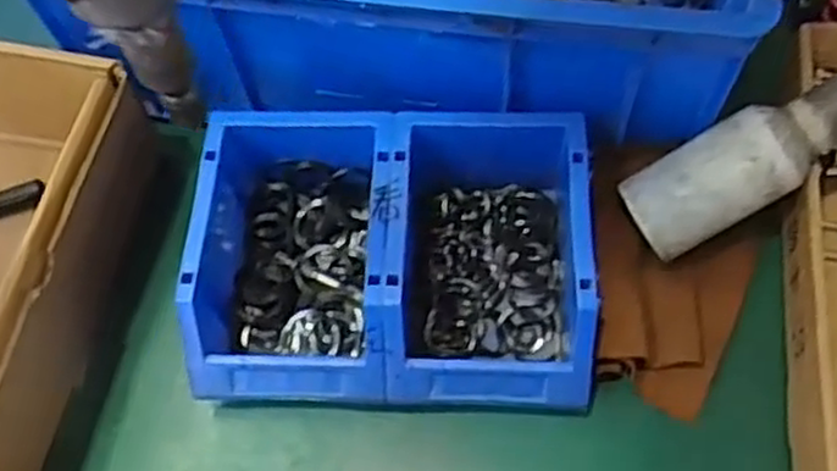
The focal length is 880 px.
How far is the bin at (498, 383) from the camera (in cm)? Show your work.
Endpoints: (491, 113), (491, 406)
Real span ≈ 16.6 cm
Span in pixels = 406 - 113 = 293 px
Distance = focal length · real span / span in pixels = 880 · 16.6 / 293 = 49.9 cm
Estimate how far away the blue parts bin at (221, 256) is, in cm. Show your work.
Endpoints: (282, 113), (282, 399)
Real span ≈ 16.3 cm
Span in pixels = 399 - 113 = 286 px
Distance = focal length · real span / span in pixels = 880 · 16.3 / 286 = 50.2 cm
